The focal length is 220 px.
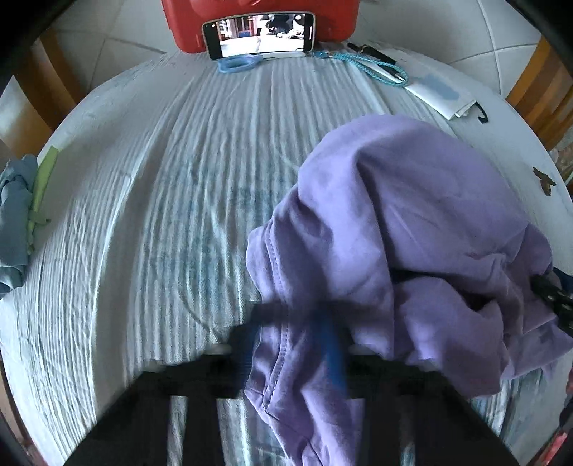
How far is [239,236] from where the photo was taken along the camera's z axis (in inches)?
5.65

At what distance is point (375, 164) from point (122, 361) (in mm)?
210

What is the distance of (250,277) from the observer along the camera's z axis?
0.135m

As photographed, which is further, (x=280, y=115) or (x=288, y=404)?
(x=280, y=115)

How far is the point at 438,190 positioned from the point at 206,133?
0.641ft

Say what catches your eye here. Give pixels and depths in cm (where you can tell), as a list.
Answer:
- red box (263, 5)
- phone (258, 34)
- purple garment (411, 222): 10.1 cm
- round table (179, 200): 15.4 cm
- blue lanyard (361, 64): 22.1 cm
- blue cloth (13, 222)

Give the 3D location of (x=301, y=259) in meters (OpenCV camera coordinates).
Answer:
(0.006, 0.006, 0.114)

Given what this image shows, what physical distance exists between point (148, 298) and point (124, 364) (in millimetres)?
59

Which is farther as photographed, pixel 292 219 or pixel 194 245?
pixel 194 245

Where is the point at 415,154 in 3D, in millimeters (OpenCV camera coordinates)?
(74, -55, 105)

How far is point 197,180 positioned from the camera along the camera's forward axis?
0.159 metres

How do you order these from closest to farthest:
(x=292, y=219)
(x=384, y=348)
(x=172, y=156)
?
(x=384, y=348), (x=292, y=219), (x=172, y=156)

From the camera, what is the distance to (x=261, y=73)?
0.216 metres

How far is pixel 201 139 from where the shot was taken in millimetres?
175

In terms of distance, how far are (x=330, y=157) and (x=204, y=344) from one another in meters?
0.131

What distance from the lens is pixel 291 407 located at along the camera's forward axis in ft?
0.327

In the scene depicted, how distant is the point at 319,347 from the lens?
110mm

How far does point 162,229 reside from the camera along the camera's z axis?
0.479 ft
